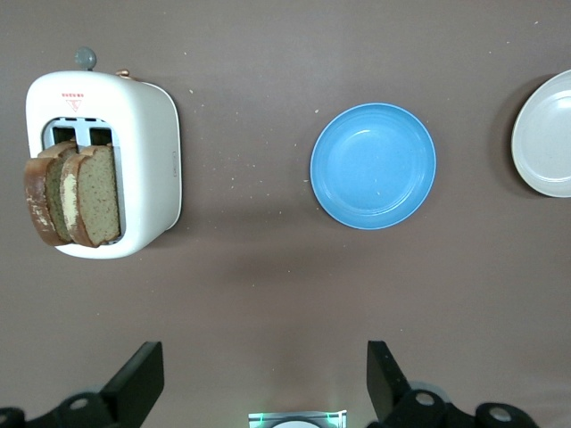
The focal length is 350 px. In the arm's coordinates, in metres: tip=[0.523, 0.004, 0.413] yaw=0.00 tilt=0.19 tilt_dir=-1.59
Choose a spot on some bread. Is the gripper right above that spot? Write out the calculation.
Bread: at (42, 171)
Where the gripper would land: (282, 184)
Offset right in the image ≈ -0.234 m
Offset up in the image ≈ 0.059 m
Image right, in the arm's axes = (cos(yaw), sin(yaw)) = (cos(0.00), sin(0.00)) = (1.000, 0.000)
Image up, in the arm's axes = (-sin(yaw), cos(yaw)) = (0.000, 1.000)
Move = offset right · image right + offset up · image up = -0.234 · (1.000, 0.000) + 0.059 · (0.000, 1.000) = (-0.234, 0.059) m
Target = tip + move = (0.523, 0.004) + (-0.234, 0.059) = (0.289, 0.063) m
Distance to move = √((-0.234)² + 0.059²) = 0.241 m
Lined up (within 0.02 m)? 0.241 ≥ 0.02, so no
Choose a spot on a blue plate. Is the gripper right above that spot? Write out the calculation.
Blue plate: at (373, 158)
Where the gripper would land: (282, 184)
Offset right in the image ≈ 0.147 m
Offset up in the image ≈ 0.042 m
Image right, in the arm's axes = (cos(yaw), sin(yaw)) = (cos(0.00), sin(0.00)) = (1.000, 0.000)
Image up, in the arm's axes = (-sin(yaw), cos(yaw)) = (0.000, 1.000)
Move = offset right · image right + offset up · image up = 0.147 · (1.000, 0.000) + 0.042 · (0.000, 1.000) = (0.147, 0.042) m
Target = tip + move = (0.523, 0.004) + (0.147, 0.042) = (0.670, 0.046) m
Distance to move = √(0.147² + 0.042²) = 0.153 m
Lined up (within 0.02 m)? 0.153 ≥ 0.02, so no
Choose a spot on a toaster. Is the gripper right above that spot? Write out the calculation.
Toaster: at (92, 107)
Where the gripper would land: (282, 184)
Offset right in the image ≈ -0.206 m
Offset up in the image ≈ 0.121 m
Image right, in the arm's axes = (cos(yaw), sin(yaw)) = (cos(0.00), sin(0.00)) = (1.000, 0.000)
Image up, in the arm's axes = (-sin(yaw), cos(yaw)) = (0.000, 1.000)
Move = offset right · image right + offset up · image up = -0.206 · (1.000, 0.000) + 0.121 · (0.000, 1.000) = (-0.206, 0.121) m
Target = tip + move = (0.523, 0.004) + (-0.206, 0.121) = (0.317, 0.125) m
Distance to move = √((-0.206)² + 0.121²) = 0.239 m
Lined up (within 0.02 m)? 0.239 ≥ 0.02, so no
